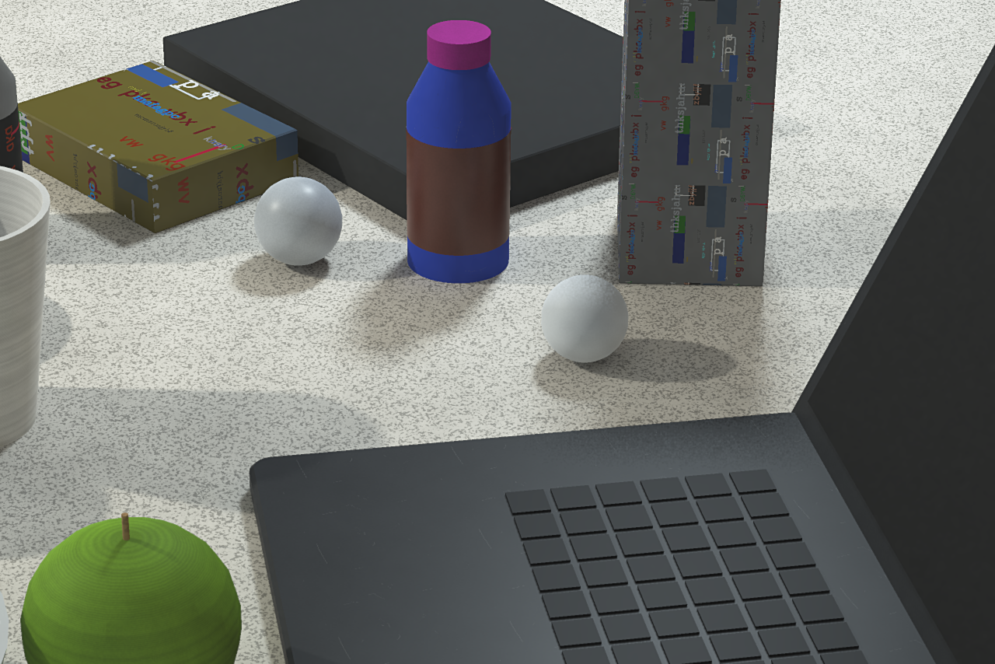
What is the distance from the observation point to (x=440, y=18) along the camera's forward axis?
1545 millimetres

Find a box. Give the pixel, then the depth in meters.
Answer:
(156, 145), 1.381 meters

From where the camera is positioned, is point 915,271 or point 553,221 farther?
point 553,221

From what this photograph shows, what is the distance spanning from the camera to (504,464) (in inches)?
45.07

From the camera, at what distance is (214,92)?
1440mm

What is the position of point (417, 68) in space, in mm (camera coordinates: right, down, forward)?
(-44, -143, 1481)

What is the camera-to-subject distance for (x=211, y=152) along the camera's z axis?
4.508 feet

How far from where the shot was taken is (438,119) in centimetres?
127.7

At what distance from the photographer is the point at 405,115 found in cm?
142.6

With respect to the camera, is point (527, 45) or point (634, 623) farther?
point (527, 45)

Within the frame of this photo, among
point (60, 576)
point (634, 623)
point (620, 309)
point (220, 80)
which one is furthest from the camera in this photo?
point (220, 80)

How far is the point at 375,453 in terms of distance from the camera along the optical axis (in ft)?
3.778

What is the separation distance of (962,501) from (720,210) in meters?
0.295

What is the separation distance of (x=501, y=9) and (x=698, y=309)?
32.9cm

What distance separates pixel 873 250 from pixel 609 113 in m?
0.167

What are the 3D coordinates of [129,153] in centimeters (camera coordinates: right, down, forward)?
(-18.5, -9.0, 137.1)

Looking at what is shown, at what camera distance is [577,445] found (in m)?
1.159

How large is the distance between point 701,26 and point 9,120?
334 mm
